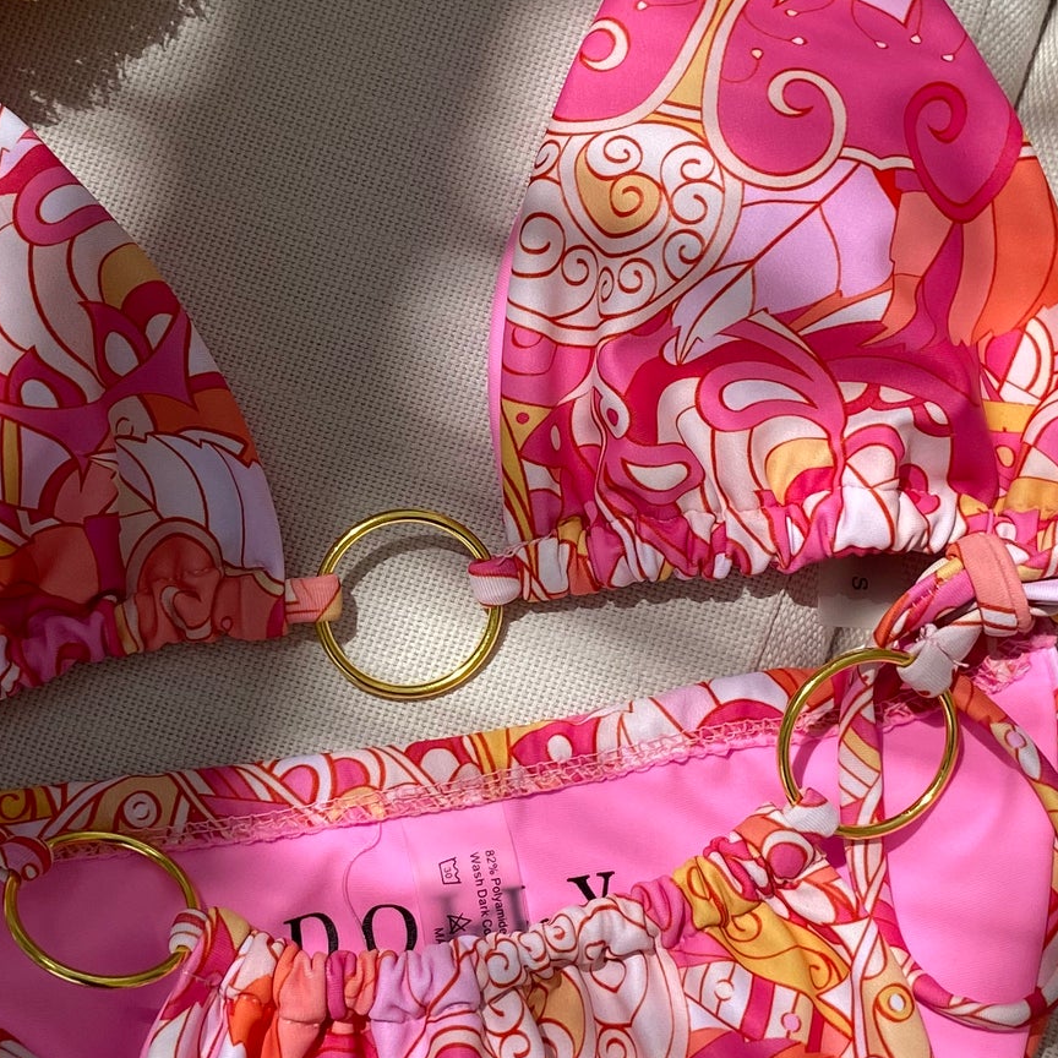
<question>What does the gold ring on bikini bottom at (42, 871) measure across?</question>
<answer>~0.037 metres</answer>
